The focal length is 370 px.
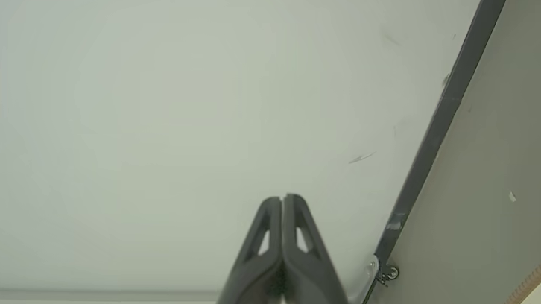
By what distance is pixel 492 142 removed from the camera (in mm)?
658

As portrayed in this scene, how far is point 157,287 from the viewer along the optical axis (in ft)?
3.241

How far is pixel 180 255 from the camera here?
0.926 m

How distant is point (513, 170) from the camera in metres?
0.600

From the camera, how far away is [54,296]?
0.925 meters

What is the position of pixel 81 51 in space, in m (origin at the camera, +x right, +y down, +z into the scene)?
(-0.317, -0.168, 0.632)

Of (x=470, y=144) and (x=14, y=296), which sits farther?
(x=14, y=296)

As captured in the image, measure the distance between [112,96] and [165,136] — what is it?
12.0cm

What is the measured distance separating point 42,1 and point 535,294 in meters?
0.765

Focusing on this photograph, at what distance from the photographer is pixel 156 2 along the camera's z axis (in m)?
0.603

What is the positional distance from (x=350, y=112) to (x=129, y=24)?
1.410ft

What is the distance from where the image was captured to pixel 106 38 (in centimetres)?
62.4

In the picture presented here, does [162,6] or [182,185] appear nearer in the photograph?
[162,6]

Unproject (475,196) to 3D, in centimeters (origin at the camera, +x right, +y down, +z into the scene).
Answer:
(38.2, 8.3, 68.2)

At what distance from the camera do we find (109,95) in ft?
2.224

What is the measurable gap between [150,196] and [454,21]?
0.686m

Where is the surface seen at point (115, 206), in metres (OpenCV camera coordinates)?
(-0.349, 0.124, 0.819)

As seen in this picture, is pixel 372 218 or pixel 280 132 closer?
pixel 280 132

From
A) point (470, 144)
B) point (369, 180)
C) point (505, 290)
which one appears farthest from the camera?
point (369, 180)

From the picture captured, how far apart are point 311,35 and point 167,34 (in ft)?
0.798

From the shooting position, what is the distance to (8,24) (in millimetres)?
596

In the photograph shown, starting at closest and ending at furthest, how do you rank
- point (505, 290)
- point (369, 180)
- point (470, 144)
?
point (505, 290) → point (470, 144) → point (369, 180)

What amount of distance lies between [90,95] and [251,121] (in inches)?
11.78
